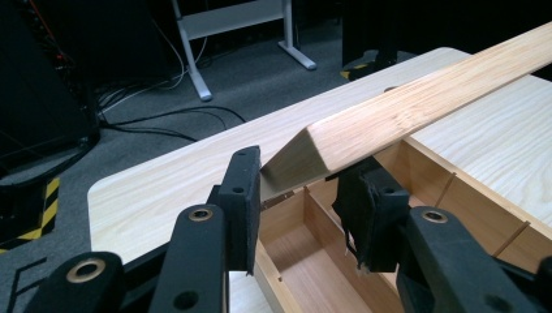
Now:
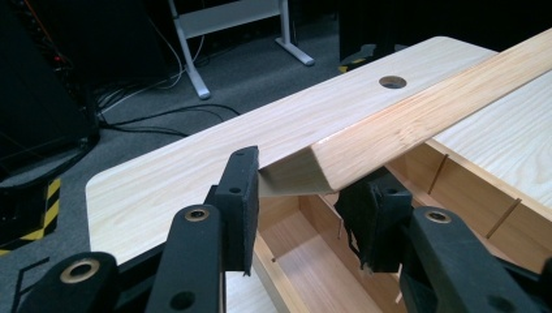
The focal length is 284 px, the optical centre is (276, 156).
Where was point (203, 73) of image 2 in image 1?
[205, 75]
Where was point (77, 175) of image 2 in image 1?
[76, 174]
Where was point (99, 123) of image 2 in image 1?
[100, 122]
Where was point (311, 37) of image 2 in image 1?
[314, 41]
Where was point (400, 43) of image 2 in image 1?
[403, 50]
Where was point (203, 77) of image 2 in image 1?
[205, 79]
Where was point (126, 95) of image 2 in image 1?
[127, 95]
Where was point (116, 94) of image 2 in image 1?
[117, 94]
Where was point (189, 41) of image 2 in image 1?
[192, 42]
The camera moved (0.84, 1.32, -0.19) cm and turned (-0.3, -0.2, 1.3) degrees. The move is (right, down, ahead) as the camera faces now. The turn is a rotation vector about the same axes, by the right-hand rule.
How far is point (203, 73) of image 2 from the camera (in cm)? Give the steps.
Match in image 1: (205, 75)
Lens distortion: small
Without the rotation = (205, 75) rotated by (0.3, 0.2, -1.3) degrees = (204, 75)
Disparity in y = 75 − 73 = 2 px, too small to triangulate
Depth by eye ≈ 207.0 cm
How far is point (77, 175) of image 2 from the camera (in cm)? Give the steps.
Match in image 1: (76, 174)
Lens distortion: small
Without the rotation = (76, 174) rotated by (0.3, 0.2, -1.3) degrees = (78, 177)
Disparity in y = 177 − 175 = 2 px, too small to triangulate
Depth by eye ≈ 139.7 cm
